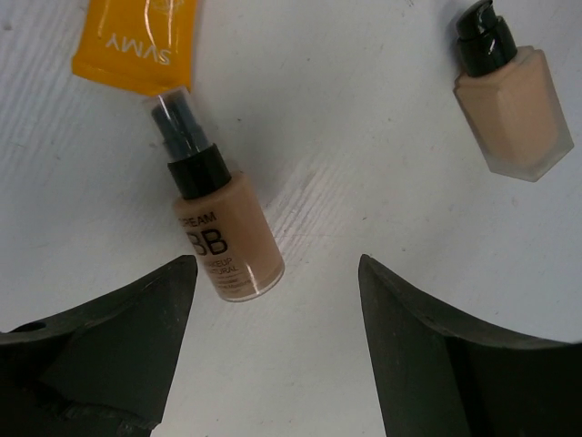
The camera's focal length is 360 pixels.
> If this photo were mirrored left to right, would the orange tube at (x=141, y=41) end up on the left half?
no
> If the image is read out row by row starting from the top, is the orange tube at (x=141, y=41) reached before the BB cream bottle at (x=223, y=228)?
yes
